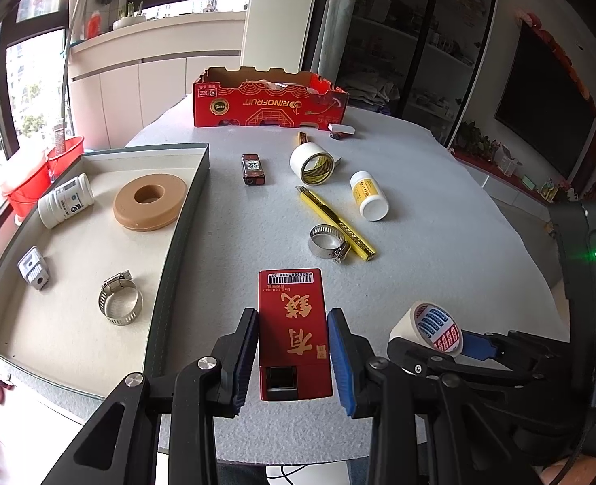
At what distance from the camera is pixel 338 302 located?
196 millimetres

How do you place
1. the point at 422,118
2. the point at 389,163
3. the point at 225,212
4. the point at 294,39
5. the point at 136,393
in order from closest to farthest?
1. the point at 136,393
2. the point at 225,212
3. the point at 389,163
4. the point at 294,39
5. the point at 422,118

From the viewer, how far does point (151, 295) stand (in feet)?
0.539

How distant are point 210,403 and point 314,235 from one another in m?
0.196

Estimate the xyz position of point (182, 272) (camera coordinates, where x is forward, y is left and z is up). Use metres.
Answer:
(0.189, 0.095, -0.024)

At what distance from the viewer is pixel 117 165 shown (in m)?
0.263

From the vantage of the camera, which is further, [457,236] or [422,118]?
[422,118]

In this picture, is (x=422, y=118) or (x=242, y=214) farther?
(x=422, y=118)

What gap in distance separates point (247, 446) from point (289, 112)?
0.480 m

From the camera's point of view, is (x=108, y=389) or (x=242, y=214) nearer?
(x=108, y=389)

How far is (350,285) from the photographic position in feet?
0.689

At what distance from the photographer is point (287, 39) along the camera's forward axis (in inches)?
30.63

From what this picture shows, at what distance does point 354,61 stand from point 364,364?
154.7cm

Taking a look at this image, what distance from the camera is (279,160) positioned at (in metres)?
0.343

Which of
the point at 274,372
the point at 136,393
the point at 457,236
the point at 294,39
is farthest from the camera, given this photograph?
the point at 294,39

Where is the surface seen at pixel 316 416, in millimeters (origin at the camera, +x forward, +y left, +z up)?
(130, -13, -110)

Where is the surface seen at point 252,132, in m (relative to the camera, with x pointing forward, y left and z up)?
(0.405, 0.080, 0.195)

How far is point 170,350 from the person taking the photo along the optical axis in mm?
143

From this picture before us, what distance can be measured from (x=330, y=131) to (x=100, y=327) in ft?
1.601

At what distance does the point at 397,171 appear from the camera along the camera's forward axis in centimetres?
39.5

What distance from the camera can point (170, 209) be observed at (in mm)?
208

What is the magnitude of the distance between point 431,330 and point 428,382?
0.124m

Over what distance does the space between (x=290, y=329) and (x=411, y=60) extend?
64.28 inches
